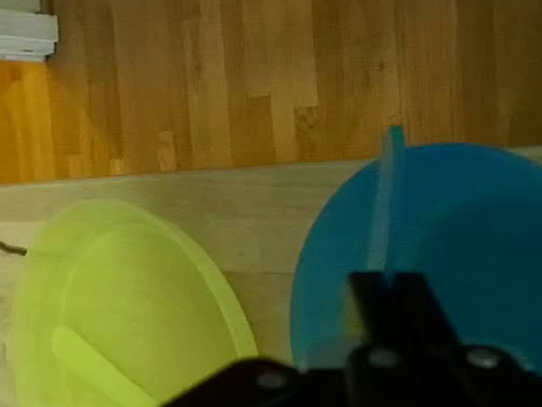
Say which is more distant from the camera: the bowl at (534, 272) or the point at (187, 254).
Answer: the point at (187, 254)
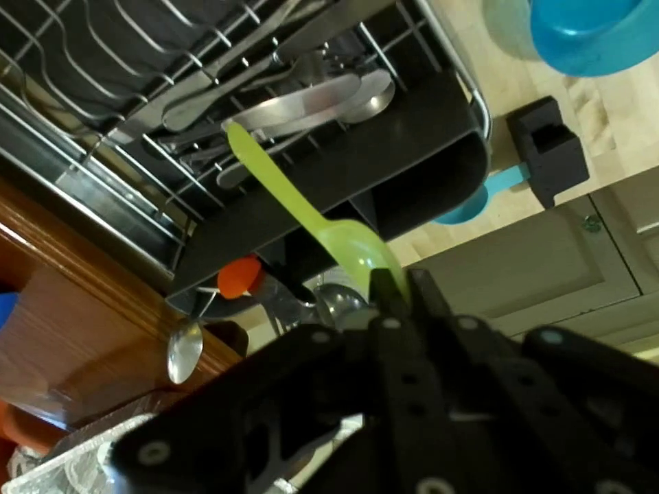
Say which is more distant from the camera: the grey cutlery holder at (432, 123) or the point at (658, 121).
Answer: the point at (658, 121)
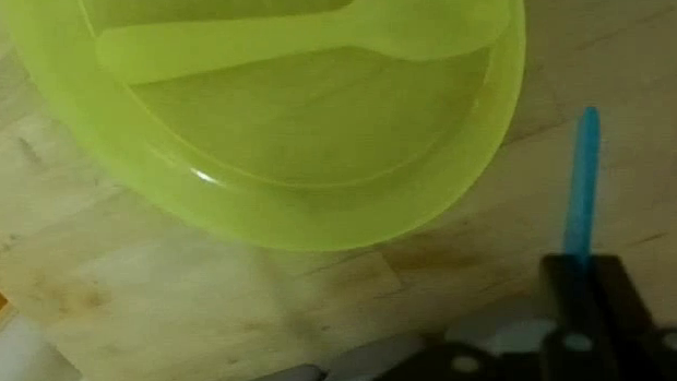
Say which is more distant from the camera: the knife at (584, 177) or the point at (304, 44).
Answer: the point at (304, 44)
